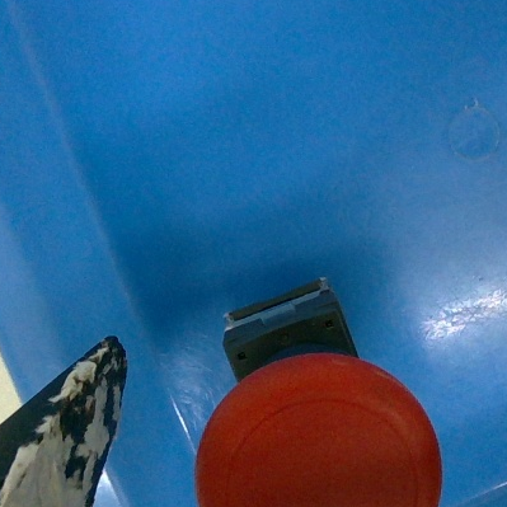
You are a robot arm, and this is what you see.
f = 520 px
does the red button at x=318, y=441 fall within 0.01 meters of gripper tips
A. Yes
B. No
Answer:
B.
